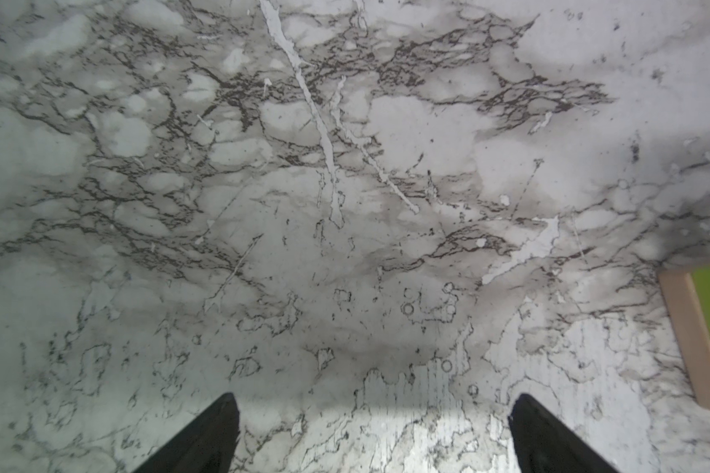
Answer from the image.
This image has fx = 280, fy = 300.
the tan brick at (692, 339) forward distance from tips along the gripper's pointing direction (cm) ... 3.2
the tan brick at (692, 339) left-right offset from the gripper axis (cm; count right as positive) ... 14.4
